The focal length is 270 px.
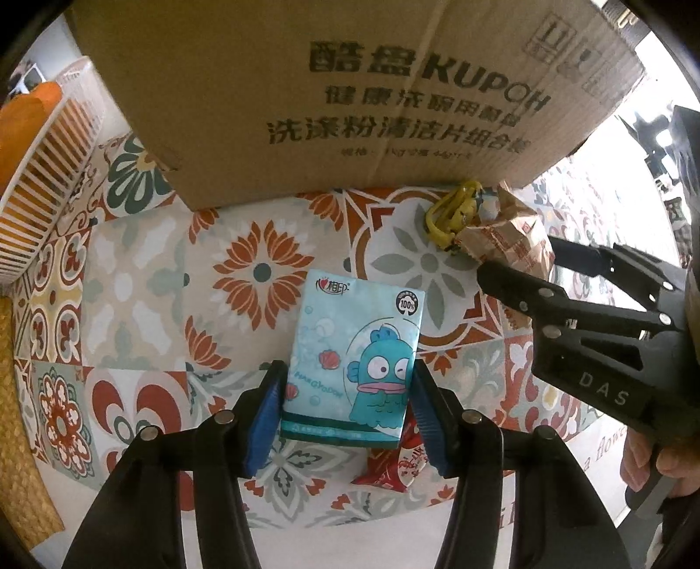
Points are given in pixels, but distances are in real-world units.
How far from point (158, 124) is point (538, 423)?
26.3cm

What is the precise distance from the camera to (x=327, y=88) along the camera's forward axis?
69 millimetres

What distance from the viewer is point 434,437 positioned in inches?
3.00

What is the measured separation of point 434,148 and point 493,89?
46mm

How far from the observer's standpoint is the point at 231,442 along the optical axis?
0.068m

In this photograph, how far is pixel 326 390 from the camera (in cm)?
10.3

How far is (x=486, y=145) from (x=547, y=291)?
0.258 feet

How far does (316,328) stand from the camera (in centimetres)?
10.5

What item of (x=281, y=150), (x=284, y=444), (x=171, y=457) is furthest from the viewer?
(x=284, y=444)

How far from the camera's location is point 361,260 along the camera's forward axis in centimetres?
14.2

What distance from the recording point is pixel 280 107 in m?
0.074

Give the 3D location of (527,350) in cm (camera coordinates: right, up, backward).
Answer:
(12.0, -3.5, -14.7)

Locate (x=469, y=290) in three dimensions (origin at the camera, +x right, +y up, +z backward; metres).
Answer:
(0.072, 0.004, -0.148)

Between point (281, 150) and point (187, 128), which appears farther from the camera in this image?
point (281, 150)

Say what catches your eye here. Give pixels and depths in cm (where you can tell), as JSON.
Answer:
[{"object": "woven straw mat", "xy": [19, 420]}, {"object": "tabletop", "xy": [145, 280], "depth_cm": 12.5}, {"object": "small red shiny wrapper", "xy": [396, 461], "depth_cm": 10.9}]

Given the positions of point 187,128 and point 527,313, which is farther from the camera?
point 527,313

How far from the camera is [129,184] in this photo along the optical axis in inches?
5.24

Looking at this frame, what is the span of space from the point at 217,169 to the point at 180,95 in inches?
1.82
